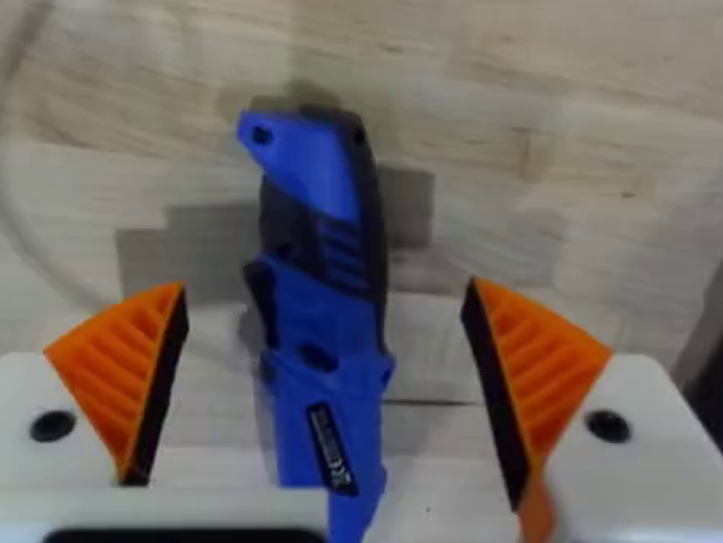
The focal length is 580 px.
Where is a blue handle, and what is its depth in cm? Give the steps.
Pixel: (317, 271)
Edge pixels: (267, 337), (382, 329)
Size in the image = √((382 - 267)² + (337 - 329)²) = 115 px
True size ≈ 4.5 cm
Depth = focal length × true size / size in the image = 580 × 4.5 / 115 = 22.7 cm
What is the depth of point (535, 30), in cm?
22.4
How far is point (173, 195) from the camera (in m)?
0.229
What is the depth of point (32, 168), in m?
0.218
